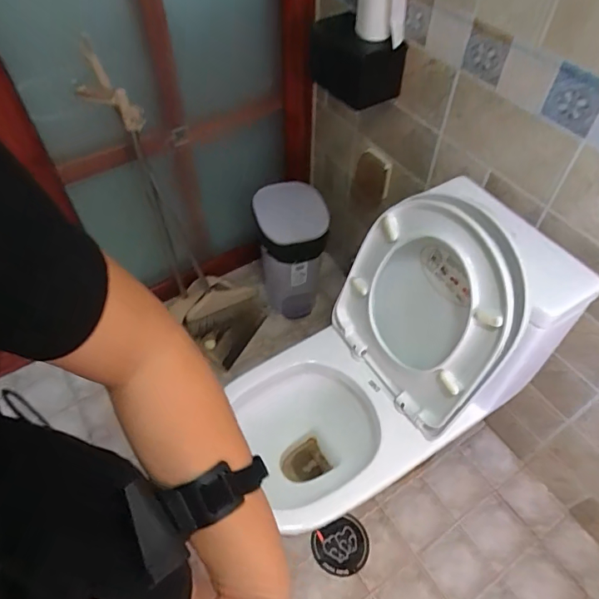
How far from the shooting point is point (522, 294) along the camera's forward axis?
2.436ft

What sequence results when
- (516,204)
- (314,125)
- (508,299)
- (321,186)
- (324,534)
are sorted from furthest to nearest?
(321,186)
(314,125)
(324,534)
(516,204)
(508,299)

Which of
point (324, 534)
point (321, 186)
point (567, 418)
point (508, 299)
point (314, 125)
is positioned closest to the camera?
point (508, 299)

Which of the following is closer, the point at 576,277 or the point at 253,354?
the point at 576,277

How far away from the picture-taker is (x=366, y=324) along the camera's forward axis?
104.5cm

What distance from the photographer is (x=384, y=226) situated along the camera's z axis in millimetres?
883

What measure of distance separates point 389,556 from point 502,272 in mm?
834

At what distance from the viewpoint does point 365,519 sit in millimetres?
1231

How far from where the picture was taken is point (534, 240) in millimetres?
845

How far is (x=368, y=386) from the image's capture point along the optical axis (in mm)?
1042

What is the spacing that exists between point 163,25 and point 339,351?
2.707 feet

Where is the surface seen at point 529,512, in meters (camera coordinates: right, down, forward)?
(0.617, 0.572, 1.244)

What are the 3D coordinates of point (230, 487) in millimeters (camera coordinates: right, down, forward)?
(-52, 142, 351)

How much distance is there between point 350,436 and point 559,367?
51.2 centimetres

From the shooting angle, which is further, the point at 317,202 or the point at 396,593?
the point at 317,202

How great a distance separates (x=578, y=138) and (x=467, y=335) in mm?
384

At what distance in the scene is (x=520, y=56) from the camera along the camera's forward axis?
2.637ft

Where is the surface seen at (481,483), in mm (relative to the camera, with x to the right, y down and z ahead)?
(502, 509, 1281)

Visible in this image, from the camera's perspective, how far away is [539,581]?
1.15 meters

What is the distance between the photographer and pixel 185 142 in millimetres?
1274

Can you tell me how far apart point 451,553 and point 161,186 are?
124.6 cm

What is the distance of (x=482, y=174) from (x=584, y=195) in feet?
0.69

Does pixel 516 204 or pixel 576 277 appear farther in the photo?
pixel 516 204
